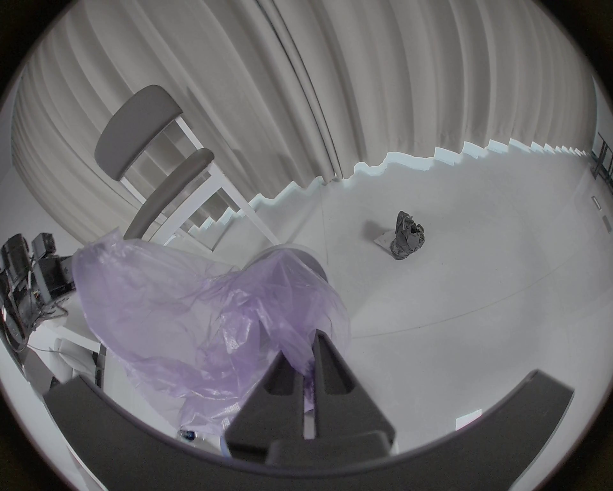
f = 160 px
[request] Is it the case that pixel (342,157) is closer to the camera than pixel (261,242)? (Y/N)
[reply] Y
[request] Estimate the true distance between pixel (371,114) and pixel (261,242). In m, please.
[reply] 0.722 m
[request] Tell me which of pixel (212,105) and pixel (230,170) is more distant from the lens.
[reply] Pixel (230,170)
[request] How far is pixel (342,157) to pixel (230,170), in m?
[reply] 0.572 m
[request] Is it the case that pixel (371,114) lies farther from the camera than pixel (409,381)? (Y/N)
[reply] Y
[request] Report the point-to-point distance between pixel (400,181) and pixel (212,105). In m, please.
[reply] 0.839 m
